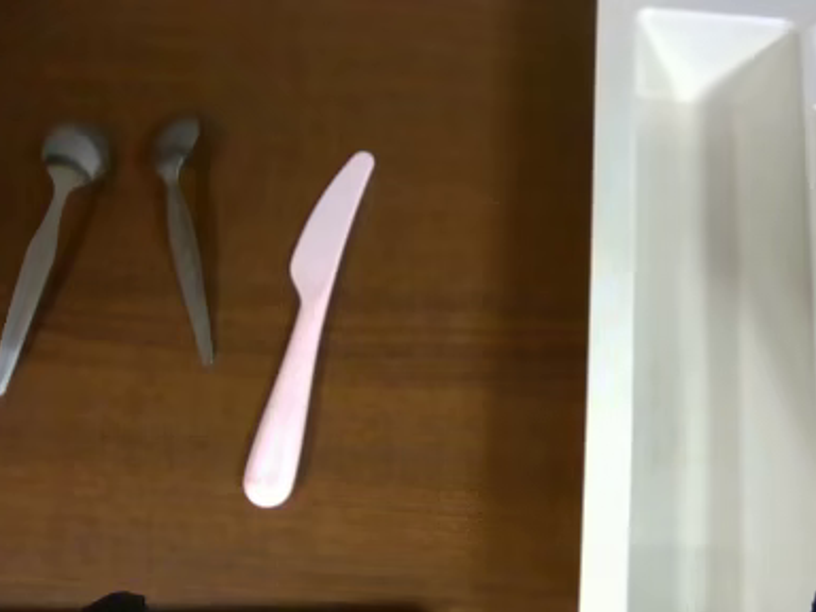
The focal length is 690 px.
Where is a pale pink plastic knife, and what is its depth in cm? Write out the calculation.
Pixel: (273, 466)
Opposite edges: (259, 503), (345, 163)
Size in the image = sqrt((345 - 259)**2 + (503 - 163)**2) = 351 px
Actual size ~ 16.5 cm
Depth = focal length * actual size / size in the image = 690 * 16.5 / 351 = 32.4 cm
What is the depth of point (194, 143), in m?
0.334
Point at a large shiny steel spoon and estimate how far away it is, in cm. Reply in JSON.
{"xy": [73, 145], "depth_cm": 32.6}
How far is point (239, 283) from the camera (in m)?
0.322
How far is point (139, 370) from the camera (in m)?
0.312
